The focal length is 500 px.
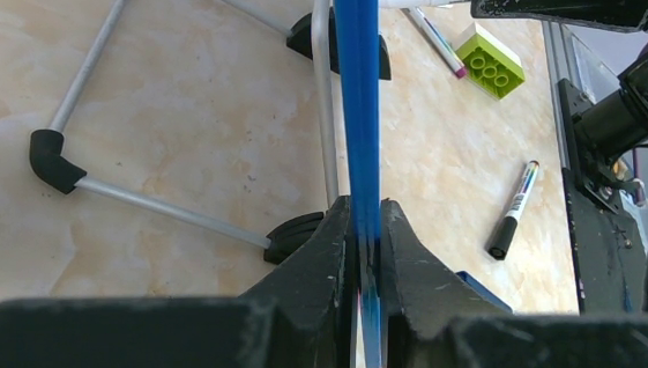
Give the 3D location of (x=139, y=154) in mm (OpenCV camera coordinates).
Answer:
(-78, -13, 219)

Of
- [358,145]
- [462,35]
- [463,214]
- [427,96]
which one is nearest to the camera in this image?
[358,145]

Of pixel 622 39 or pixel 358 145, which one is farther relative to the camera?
pixel 622 39

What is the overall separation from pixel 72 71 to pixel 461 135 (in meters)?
0.278

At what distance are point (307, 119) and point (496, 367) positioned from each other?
264 mm

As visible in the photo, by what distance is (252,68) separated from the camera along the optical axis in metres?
0.286

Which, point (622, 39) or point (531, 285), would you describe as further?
point (622, 39)

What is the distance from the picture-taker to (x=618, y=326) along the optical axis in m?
0.034

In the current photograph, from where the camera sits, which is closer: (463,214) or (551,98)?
(463,214)

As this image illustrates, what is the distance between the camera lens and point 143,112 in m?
0.230

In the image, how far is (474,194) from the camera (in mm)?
361

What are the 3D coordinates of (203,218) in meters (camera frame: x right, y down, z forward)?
(-0.051, 0.014, 0.222)

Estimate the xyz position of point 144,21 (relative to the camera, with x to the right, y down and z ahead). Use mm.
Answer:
(-91, -83, 256)

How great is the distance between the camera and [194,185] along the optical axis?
22.8 centimetres

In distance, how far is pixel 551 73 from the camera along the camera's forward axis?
1.990 ft

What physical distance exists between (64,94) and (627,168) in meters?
0.581

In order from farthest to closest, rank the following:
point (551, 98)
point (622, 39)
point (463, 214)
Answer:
1. point (622, 39)
2. point (551, 98)
3. point (463, 214)

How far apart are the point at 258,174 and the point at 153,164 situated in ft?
0.169

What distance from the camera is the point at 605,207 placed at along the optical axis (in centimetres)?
48.1

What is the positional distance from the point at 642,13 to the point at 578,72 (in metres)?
0.518

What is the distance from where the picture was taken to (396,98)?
0.362m

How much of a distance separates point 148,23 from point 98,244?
0.403 feet

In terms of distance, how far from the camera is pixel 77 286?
18.2cm
